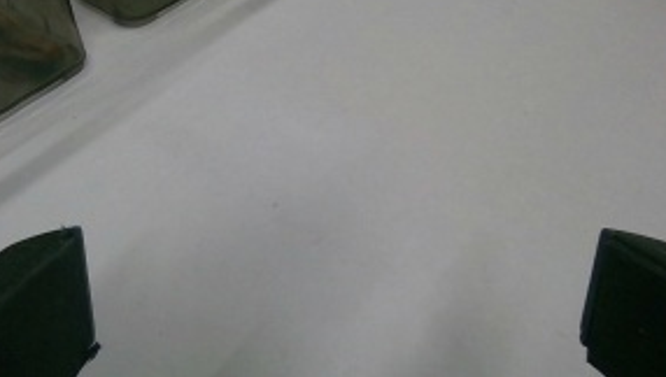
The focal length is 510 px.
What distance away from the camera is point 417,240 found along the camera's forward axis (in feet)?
0.511

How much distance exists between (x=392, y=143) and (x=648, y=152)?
0.094 m

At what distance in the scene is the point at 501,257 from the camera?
156 mm

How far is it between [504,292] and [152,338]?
98mm

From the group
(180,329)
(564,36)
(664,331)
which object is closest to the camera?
(664,331)

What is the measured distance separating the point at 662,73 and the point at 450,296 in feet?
0.504

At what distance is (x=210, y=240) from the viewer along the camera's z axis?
147 millimetres

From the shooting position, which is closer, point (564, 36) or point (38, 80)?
point (38, 80)

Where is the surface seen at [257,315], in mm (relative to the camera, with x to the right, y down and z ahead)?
(-21, 34, 134)

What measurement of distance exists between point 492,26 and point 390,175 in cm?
10.6

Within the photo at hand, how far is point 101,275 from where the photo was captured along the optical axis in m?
0.135

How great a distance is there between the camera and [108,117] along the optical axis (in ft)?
0.569

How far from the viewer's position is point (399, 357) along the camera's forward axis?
0.131 m

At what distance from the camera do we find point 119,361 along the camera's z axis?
0.121 m

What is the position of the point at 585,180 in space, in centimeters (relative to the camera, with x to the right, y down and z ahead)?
(8.6, -0.3, 18.0)

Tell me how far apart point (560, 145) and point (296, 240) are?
0.105 metres

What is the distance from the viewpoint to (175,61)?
0.196 m

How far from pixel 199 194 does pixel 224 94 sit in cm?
4.8

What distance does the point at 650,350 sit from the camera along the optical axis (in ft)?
0.255

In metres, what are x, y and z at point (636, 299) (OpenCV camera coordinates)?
(0.046, 0.017, 0.080)

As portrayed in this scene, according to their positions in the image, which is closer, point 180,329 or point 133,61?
point 180,329

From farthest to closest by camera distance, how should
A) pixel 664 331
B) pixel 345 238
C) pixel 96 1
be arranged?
pixel 96 1, pixel 345 238, pixel 664 331
